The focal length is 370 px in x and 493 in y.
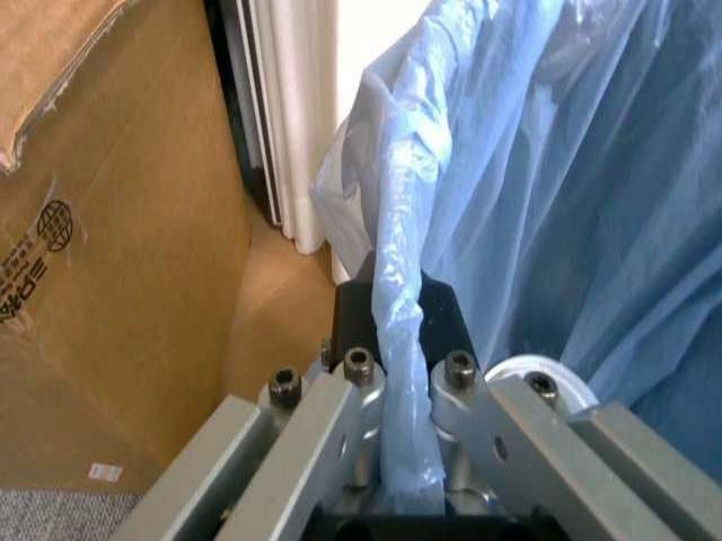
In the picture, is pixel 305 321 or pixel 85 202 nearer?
pixel 85 202

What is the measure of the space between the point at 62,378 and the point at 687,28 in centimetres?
38.4

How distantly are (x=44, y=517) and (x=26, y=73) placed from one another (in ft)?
1.56

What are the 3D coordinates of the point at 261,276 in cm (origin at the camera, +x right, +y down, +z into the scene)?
(-16.3, 0.7, 61.5)

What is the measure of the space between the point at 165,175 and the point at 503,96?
0.32 m

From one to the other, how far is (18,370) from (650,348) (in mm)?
395

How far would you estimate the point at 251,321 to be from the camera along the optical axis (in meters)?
0.57

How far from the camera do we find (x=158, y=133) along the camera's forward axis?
0.34m

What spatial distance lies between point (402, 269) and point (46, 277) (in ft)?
0.80

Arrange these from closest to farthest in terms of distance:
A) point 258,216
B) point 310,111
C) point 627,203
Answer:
point 627,203, point 310,111, point 258,216

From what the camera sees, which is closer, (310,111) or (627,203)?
(627,203)

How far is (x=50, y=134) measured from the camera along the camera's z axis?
8.74 inches

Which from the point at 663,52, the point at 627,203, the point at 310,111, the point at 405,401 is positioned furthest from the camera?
the point at 310,111

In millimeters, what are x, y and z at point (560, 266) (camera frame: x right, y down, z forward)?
(131, -2, 236)

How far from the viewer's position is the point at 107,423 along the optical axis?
0.30 metres

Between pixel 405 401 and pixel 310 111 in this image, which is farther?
pixel 310 111

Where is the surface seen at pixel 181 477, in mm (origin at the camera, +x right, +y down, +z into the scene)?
(-33, 29, 68)

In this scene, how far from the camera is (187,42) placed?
37.9 centimetres

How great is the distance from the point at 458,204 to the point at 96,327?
0.27 m

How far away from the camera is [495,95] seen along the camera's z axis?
16.4 cm

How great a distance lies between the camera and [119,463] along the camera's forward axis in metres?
0.37

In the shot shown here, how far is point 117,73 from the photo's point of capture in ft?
0.91

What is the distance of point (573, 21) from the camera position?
161 mm
